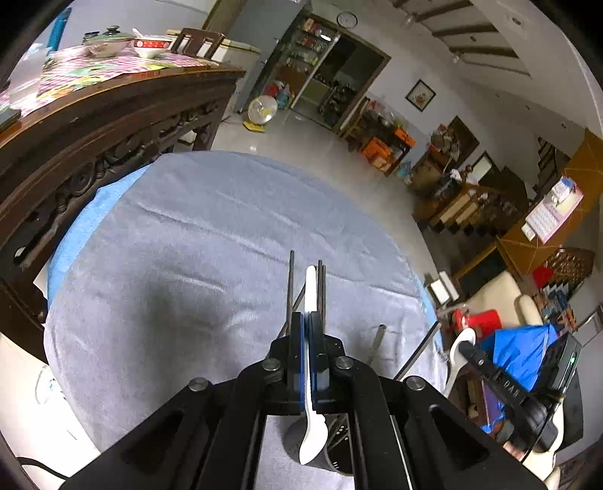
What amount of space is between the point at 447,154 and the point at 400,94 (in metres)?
1.703

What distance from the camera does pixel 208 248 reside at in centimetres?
36.4

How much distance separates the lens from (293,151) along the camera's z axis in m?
2.438

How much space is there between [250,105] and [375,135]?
8.458 feet

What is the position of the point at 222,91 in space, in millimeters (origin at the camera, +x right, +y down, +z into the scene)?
(-263, -568, 606)

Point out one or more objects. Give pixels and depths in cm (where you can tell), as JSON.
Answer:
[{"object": "carved wooden table", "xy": [94, 124]}, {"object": "grey cloth", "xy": [196, 226], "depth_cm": 37.7}, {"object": "dark holder", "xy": [332, 452]}, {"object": "white spoon", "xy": [313, 437]}]

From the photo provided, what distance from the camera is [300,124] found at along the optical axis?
335.8 centimetres

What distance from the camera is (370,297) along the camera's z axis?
1.629ft

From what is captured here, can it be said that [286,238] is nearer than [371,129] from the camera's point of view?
Yes

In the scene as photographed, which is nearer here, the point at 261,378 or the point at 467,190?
the point at 261,378

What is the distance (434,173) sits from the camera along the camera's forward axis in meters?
3.925

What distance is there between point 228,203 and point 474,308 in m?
1.992

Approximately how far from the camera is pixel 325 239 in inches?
21.30

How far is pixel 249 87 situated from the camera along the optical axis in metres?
2.129

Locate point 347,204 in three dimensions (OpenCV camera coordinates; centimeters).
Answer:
(15.4, -17.7, 72.9)

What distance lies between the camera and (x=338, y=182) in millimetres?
2482

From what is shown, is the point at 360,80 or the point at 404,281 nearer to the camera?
the point at 404,281

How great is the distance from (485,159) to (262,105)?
16.770ft
